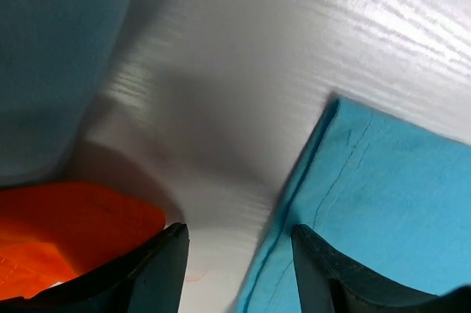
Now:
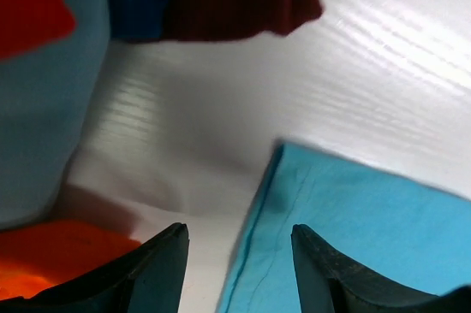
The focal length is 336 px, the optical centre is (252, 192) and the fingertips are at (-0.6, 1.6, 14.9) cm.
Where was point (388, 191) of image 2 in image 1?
[447, 161]
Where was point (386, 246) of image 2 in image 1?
[435, 225]
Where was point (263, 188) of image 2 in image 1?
[308, 151]
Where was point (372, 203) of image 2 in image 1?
[427, 175]
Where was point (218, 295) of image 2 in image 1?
[244, 274]
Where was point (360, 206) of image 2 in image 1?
[413, 177]
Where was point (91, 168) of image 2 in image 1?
[110, 127]
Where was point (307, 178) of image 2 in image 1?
[361, 141]
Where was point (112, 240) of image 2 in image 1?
[132, 207]
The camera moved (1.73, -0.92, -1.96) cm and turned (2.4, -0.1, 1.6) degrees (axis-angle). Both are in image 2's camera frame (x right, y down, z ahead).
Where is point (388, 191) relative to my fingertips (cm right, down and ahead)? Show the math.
Match in image 1: (447, 161)
Lens distortion: small
Corrected for the turn = (447, 161) rotated by (-2.4, 0.1, -1.6) degrees = (446, 170)
Parallax in x = 446 − 388 = 58 px
Pixels from centre = 446 − 252 = 194 px
Depth = (focal length × move right − pixels from centre × move ahead) ÷ parallax = (336 × 1.73 − 194 × (-1.96)) ÷ 58 = (581.28 − (-380.24)) ÷ 58 = 961.52 ÷ 58 = 16.6 cm
Right of the camera = (x − centre x) × depth ÷ focal length = (388 − 252) × 16.6 ÷ 336 = 6.7 cm
Down from the camera = (y − centre y) × depth ÷ focal length = (191 − 192) × 16.6 ÷ 336 = 0.0 cm
From the fingertips = (right, down, depth) − fingertips = (6.7, 0.0, 16.6) − (-0.6, 1.6, 14.9) = (7.3, -1.6, 1.7) cm
Between the fingers? no
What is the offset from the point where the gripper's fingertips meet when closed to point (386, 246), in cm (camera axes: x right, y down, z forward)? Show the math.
Match in image 1: (435, 225)
Lens distortion: small
Corrected for the turn = (435, 225) rotated by (-2.4, 0.1, -1.6) degrees = (438, 234)
Parallax in x = 438 − 386 = 52 px
Pixels from centre = 438 − 252 = 186 px
Depth = (focal length × move right − pixels from centre × move ahead) ÷ parallax = (336 × 1.73 − 186 × (-1.96)) ÷ 52 = (581.28 − (-364.56)) ÷ 52 = 945.84 ÷ 52 = 18.2 cm
Right of the camera = (x − centre x) × depth ÷ focal length = (386 − 252) × 18.2 ÷ 336 = 7.3 cm
Down from the camera = (y − centre y) × depth ÷ focal length = (246 − 192) × 18.2 ÷ 336 = 2.9 cm
From the fingertips = (right, down, depth) − fingertips = (7.3, 2.9, 18.2) − (-0.6, 1.6, 14.9) = (7.9, 1.3, 3.3) cm
Between the fingers? no
